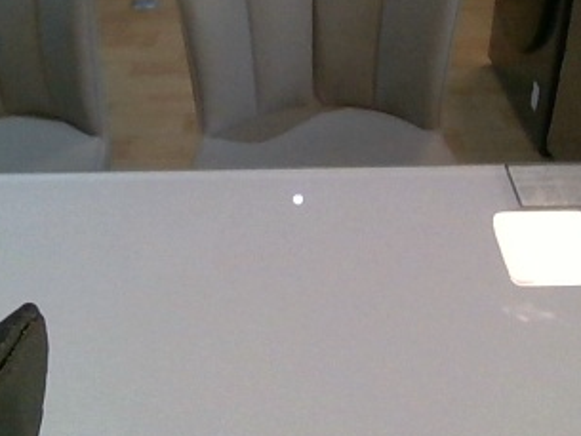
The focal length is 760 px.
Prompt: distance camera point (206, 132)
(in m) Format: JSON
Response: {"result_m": 1.318}

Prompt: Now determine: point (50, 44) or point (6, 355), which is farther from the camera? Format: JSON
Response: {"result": "point (50, 44)"}

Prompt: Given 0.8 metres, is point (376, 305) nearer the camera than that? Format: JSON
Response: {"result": true}

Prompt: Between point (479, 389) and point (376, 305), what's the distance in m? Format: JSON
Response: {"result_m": 0.112}

